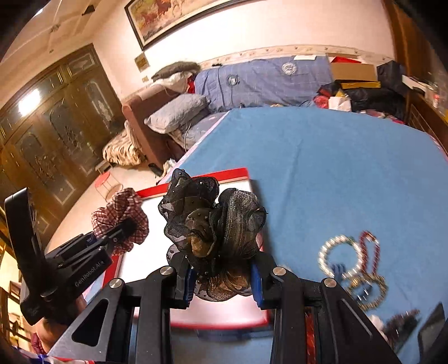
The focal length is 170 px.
The range from the camera to the spot at pixel [292, 246] is 0.22 meters.
Of the two, the spot at pixel [141, 59] and the dark scrunchie at [213, 224], the farther is the spot at pixel [141, 59].
From where the picture was taken, the spot at pixel [233, 134] is about 0.48 meters away.
The distance between the camera and the spot at pixel [211, 76] comes out to 1.52 meters.
Measured from the camera, the spot at pixel [96, 91] is 2.24 meters away.
